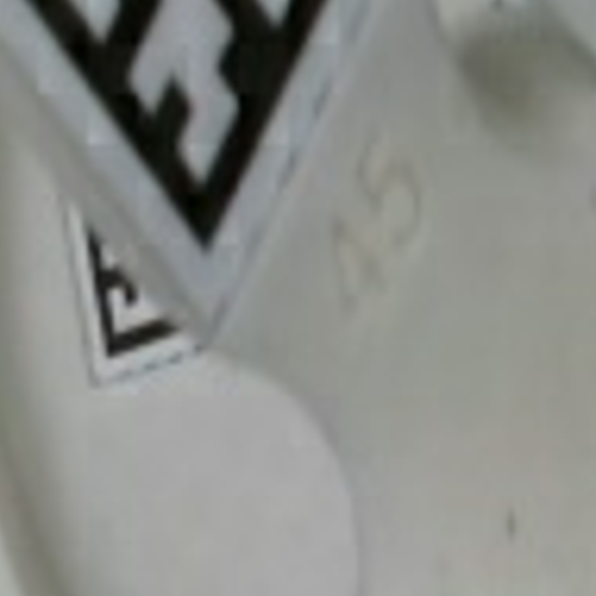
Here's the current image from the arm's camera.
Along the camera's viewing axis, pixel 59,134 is 85 millimetres out.
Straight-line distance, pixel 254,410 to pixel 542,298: 125 millimetres.
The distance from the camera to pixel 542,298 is 85 millimetres.
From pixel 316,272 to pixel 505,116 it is 18 millimetres.
